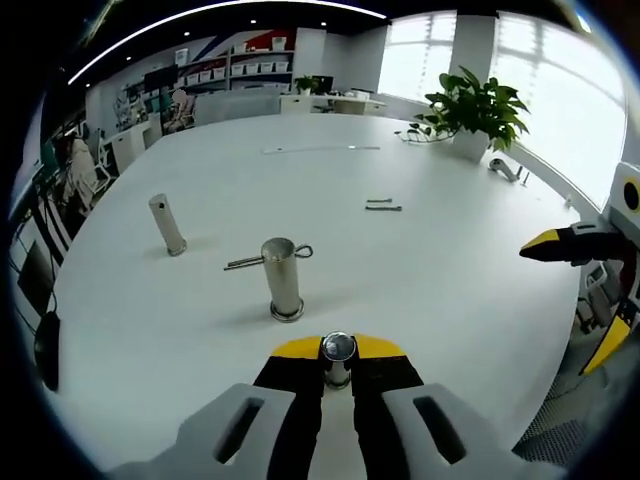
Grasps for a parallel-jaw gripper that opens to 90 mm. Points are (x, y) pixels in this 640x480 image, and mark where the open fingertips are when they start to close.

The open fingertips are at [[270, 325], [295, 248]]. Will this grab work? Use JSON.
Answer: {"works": true}

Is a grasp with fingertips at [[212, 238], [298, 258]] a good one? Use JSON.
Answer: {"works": false, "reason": "slips"}

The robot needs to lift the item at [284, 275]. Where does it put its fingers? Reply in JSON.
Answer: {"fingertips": [[219, 290], [310, 272]]}

